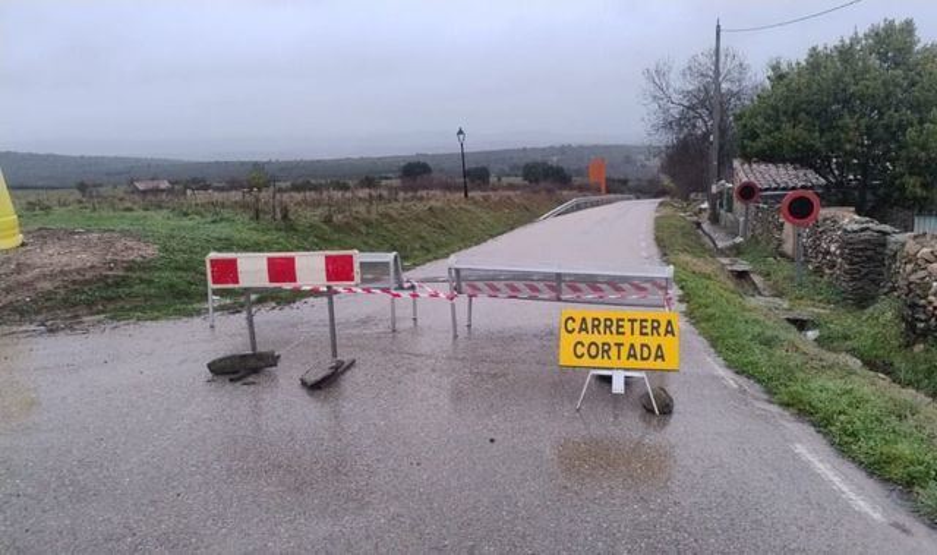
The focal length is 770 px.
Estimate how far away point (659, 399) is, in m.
6.963
